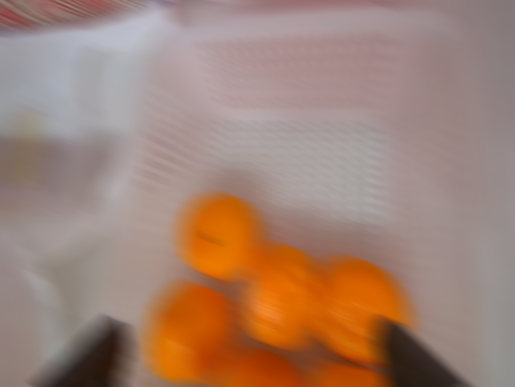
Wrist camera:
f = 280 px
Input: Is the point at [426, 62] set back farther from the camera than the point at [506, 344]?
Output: yes
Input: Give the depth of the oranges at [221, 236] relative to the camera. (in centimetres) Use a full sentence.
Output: The oranges at [221, 236] appear at a camera distance of 26 centimetres.
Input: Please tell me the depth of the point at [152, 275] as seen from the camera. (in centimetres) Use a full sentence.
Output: The image puts the point at [152, 275] at a depth of 25 centimetres.
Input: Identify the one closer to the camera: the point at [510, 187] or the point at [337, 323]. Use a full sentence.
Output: Comparing the point at [510, 187] and the point at [337, 323], the smaller distance from the camera belongs to the point at [337, 323].
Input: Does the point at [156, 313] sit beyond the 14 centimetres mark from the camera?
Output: yes
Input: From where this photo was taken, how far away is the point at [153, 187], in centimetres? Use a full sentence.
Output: The distance from the camera to the point at [153, 187] is 25 centimetres.
